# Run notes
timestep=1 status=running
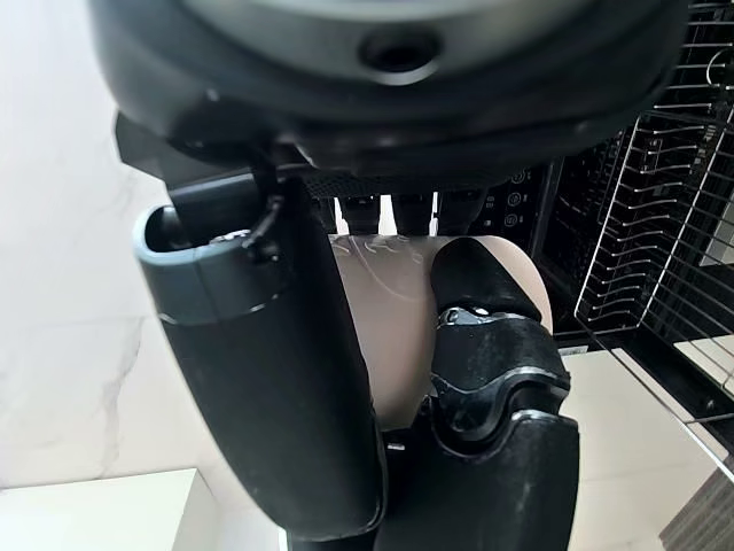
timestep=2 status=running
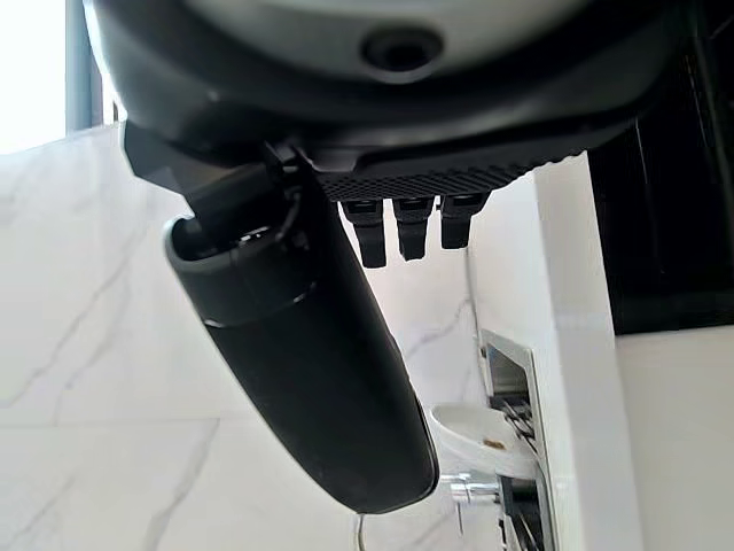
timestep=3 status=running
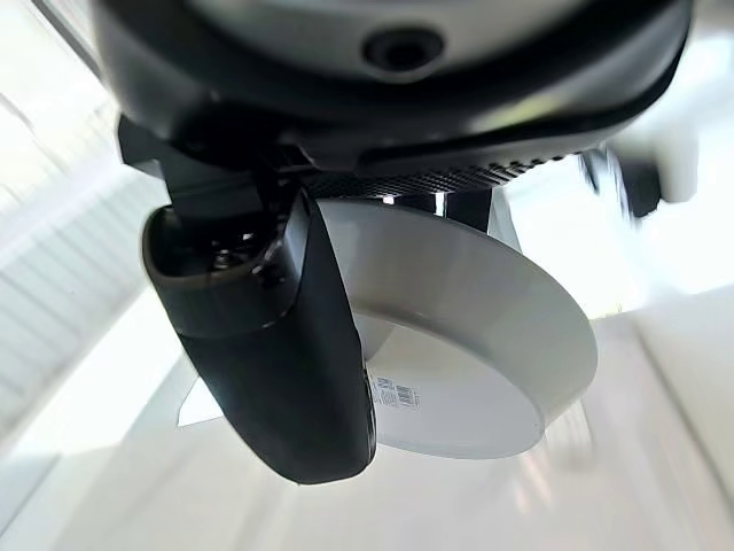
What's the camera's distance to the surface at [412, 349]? approx. 0.121 meters
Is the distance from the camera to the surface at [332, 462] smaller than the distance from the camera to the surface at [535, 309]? yes
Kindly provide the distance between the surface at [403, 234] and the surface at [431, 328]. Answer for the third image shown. approx. 0.032 meters
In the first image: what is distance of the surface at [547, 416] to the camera approx. 0.073 meters
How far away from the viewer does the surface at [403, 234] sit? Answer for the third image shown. approx. 0.114 meters
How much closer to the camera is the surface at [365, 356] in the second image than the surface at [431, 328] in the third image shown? 0.046 meters
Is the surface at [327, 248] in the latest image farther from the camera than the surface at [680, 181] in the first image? no
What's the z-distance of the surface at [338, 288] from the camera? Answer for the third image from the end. approx. 0.068 meters
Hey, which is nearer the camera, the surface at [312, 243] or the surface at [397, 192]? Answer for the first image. the surface at [312, 243]
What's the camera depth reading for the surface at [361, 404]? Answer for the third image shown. approx. 0.084 meters
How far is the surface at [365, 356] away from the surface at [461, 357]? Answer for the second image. approx. 0.747 meters
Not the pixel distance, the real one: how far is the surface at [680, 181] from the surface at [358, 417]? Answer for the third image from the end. approx. 0.551 meters
